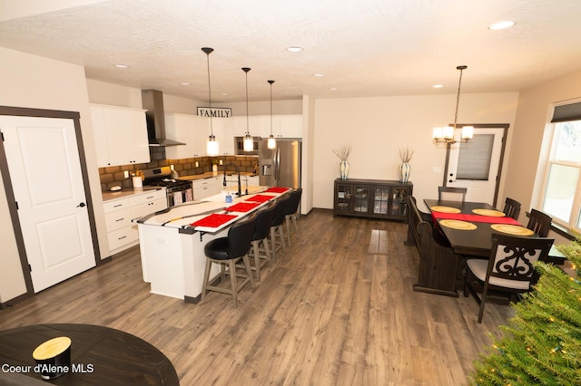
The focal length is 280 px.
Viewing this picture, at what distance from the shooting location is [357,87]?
5070 millimetres

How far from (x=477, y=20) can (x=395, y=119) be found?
167 inches

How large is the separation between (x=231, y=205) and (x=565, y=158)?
195 inches

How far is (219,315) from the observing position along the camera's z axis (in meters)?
3.00

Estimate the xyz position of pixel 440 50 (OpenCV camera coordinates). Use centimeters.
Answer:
(157, -149, 287)

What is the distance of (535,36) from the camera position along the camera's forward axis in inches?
96.9

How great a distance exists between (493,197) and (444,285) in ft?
11.9

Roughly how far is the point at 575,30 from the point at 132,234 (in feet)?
19.9

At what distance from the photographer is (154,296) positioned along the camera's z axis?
3.34 meters

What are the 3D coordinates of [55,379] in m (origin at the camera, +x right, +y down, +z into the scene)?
(-0.97, 0.77, 1.14)

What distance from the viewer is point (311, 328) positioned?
9.22ft

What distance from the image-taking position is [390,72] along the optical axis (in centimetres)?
390

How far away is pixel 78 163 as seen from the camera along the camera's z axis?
12.4 feet

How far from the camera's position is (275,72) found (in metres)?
3.92

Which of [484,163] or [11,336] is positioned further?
[484,163]

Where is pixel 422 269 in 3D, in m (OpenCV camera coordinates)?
(1.66, 0.96, 3.46)

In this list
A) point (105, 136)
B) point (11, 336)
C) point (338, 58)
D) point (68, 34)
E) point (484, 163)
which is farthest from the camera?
point (484, 163)

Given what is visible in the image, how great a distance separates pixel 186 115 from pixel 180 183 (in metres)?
1.60

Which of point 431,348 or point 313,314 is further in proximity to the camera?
point 313,314

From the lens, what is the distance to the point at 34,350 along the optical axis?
4.06 feet

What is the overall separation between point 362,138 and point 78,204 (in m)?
5.58

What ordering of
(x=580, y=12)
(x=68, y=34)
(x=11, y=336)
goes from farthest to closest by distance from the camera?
1. (x=68, y=34)
2. (x=580, y=12)
3. (x=11, y=336)

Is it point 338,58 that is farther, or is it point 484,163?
point 484,163
